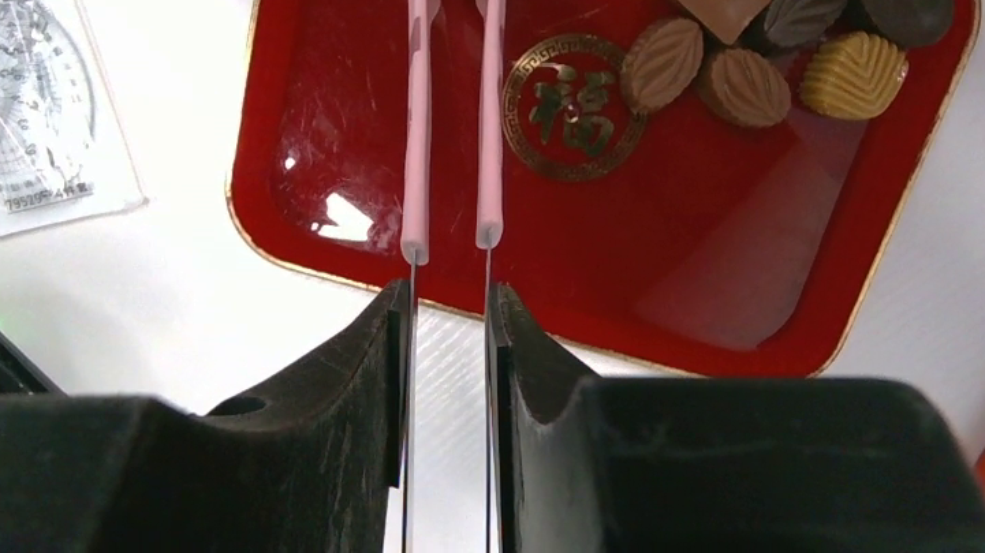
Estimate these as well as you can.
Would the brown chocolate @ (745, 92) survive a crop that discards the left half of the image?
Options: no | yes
yes
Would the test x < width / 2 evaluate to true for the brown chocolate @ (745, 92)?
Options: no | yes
no
